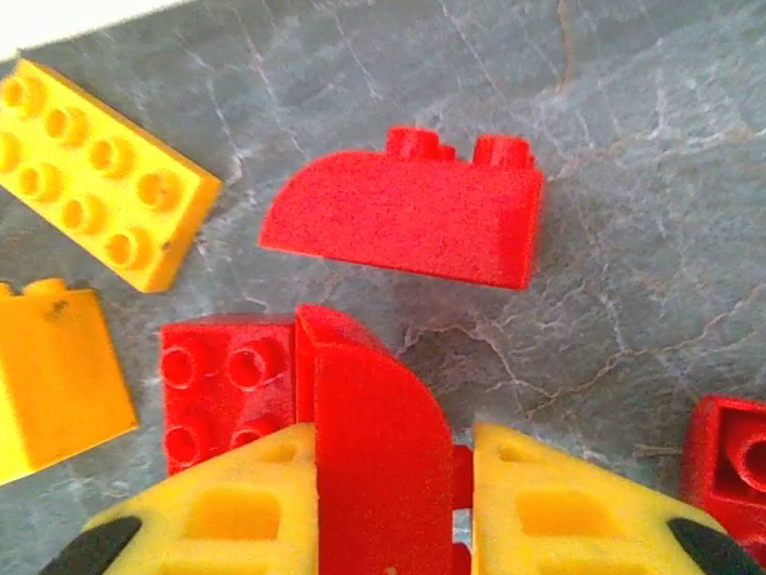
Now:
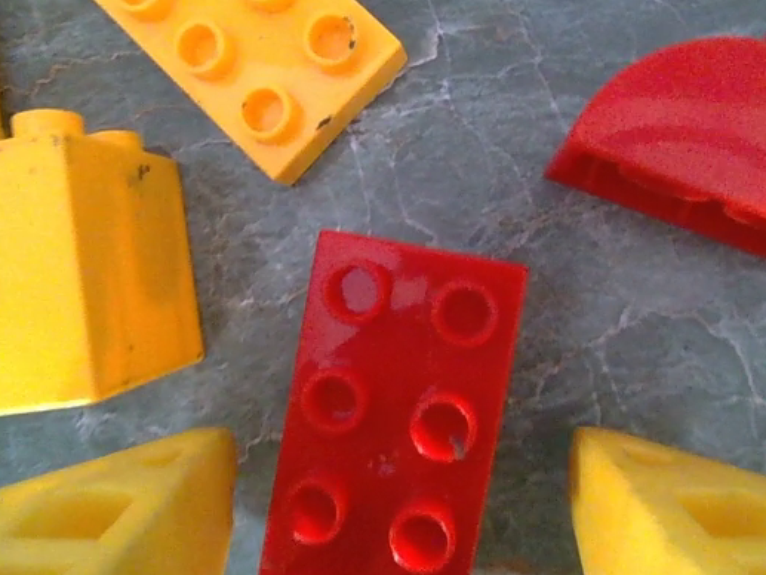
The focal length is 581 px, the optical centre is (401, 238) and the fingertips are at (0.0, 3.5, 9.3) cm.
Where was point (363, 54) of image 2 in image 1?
[178, 193]
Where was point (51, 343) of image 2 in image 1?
out of view
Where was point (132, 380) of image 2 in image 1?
[65, 453]
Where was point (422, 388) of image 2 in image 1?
[233, 425]
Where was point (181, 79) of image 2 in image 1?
[74, 236]
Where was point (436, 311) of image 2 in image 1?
[229, 371]
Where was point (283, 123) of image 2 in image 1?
[134, 255]
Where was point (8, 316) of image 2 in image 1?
out of view
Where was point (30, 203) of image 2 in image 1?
out of view
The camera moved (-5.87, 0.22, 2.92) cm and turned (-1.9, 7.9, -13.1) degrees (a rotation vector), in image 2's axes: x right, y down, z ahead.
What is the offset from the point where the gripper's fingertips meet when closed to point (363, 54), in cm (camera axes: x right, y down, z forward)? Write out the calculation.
In image 1: (178, 193)
Lens distortion: small
With the camera's turn undone = (178, 193) rotated by (1.9, -7.9, 13.1) degrees = (100, 108)
Shift in x = 100 - 363 = -263 px
Pixels from centre = 100 - 401 = -301 px
Depth = (focal length * move right - pixels from centre * move ahead) / shift = (581 * (-5.87) - (-301) * 2.92) / (-263) = (-3410.47 - (-878.92)) / (-263) = -2531.55 / (-263) = 9.6 cm
Right of the camera = (x - centre x) * depth / focal length = (363 - 401) * 9.6 / 581 = -0.6 cm
Down from the camera = (y - centre y) * depth / focal length = (54 - 238) * 9.6 / 581 = -3.0 cm
Offset = (right, down, depth) - fingertips = (-0.6, -3.0, 9.6) - (0.0, 3.5, 9.3) = (-0.6, -6.5, 0.3) cm
Is that point where the fingertips would close? no
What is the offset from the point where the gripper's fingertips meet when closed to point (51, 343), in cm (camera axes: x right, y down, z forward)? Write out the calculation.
In image 1: out of view, so can't triangulate
Depth by eye ≈ 8.0 cm
Right of the camera = (x - centre x) * depth / focal length = (51 - 401) * 8.0 / 581 = -4.8 cm
Down from the camera = (y - centre y) * depth / focal length = (343 - 238) * 8.0 / 581 = 1.4 cm
Offset = (right, down, depth) - fingertips = (-4.8, 1.4, 8.0) - (0.0, 3.5, 9.3) = (-4.8, -2.1, -1.3) cm
Is that point where the fingertips would close? no
